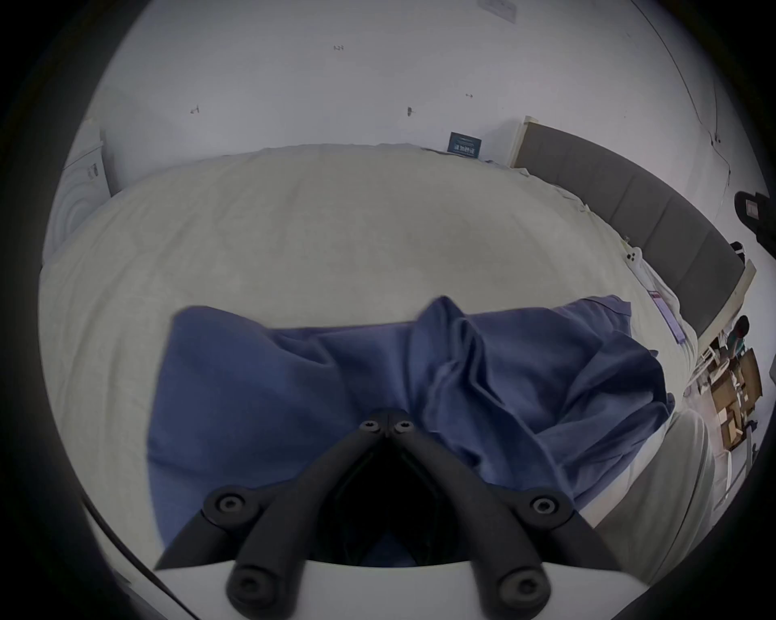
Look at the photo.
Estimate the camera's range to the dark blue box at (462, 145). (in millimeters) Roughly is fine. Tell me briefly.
Its depth is about 908 mm.
